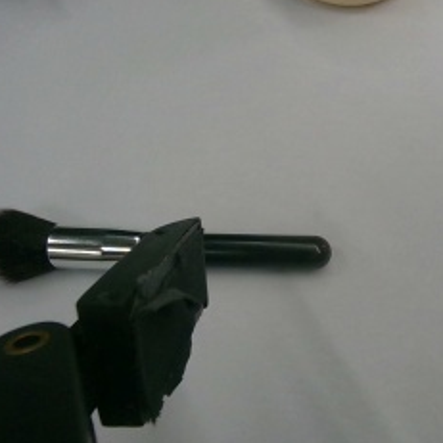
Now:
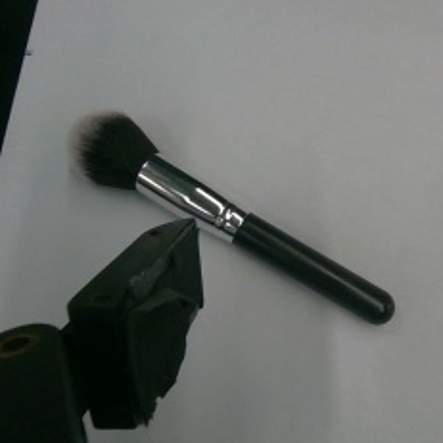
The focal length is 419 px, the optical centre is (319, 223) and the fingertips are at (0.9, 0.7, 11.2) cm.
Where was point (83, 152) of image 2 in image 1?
out of view
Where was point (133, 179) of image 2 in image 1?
[44, 256]
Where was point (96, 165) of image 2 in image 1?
[3, 259]
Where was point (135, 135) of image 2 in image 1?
[26, 219]
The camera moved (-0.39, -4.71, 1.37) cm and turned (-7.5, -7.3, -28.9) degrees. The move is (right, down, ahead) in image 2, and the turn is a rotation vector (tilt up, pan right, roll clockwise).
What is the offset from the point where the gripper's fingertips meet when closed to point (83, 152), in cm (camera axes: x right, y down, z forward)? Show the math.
Match in image 1: out of view, so can't triangulate
Estimated depth ≈ 18.3 cm
Right of the camera = (x − centre x) × depth / focal length = (83 − 319) × 18.3 / 419 = -10.3 cm
Down from the camera = (y − centre y) × depth / focal length = (152 − 223) × 18.3 / 419 = -3.1 cm
From the fingertips = (right, down, depth) − fingertips = (-10.3, -3.1, 18.3) − (0.9, 0.7, 11.2) = (-11.2, -3.8, 7.1) cm
Between the fingers? no
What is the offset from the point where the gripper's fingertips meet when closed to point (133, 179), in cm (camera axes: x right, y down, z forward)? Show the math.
Match in image 1: (44, 256)
Lens distortion: small
Corrected for the turn = (44, 256) rotated by (7.5, 7.3, 28.9) degrees = (139, 86)
Disparity in y = 86 − 179 = -93 px
Pixels from centre = 86 − 223 = -137 px
Depth = (focal length × move down − pixels from centre × move ahead) / disparity = (419 × (-4.71) − (-137) × 1.37) / (-93) = (-1973.49 − (-187.69)) / (-93) = -1785.8 / (-93) = 19.2 cm
Right of the camera ≈ -8.6 cm
Down from the camera ≈ -2.1 cm
From the fingertips = (right, down, depth) − fingertips = (-8.6, -2.1, 19.2) − (0.9, 0.7, 11.2) = (-9.5, -2.8, 8.0) cm
Between the fingers? no
